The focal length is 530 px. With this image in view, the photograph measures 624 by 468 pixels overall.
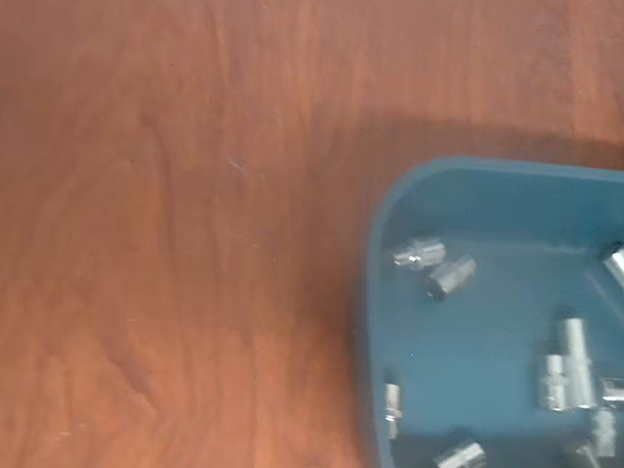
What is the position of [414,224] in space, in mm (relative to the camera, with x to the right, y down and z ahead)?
(54, -3, 281)

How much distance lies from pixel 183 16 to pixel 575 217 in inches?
9.42

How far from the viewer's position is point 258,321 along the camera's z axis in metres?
0.275

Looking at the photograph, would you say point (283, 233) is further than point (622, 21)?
No

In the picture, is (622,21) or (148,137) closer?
(148,137)

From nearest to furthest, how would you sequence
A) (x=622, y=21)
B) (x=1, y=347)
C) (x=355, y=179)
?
(x=1, y=347)
(x=355, y=179)
(x=622, y=21)

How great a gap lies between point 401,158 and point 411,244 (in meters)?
0.054

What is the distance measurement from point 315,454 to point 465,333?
0.103 meters

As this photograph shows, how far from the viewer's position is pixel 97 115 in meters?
0.297

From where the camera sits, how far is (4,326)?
0.258 m

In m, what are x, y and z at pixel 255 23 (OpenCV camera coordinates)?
(-0.030, -0.108, 0.331)

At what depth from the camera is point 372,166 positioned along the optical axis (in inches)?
12.36

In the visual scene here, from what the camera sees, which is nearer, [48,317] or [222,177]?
[48,317]

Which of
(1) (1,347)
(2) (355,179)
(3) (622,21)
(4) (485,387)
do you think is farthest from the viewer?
(3) (622,21)

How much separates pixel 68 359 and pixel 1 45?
150 mm

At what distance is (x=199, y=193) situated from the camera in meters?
0.293

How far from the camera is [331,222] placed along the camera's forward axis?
0.299 m

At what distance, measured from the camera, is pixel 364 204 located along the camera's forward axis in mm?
305

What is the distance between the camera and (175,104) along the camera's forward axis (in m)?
0.306

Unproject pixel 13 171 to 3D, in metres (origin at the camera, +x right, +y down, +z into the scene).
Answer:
(-0.140, -0.025, 0.281)

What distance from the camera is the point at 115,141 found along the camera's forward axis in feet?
0.966

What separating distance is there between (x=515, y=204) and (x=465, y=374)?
0.089 meters

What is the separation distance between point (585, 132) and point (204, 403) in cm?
28.7
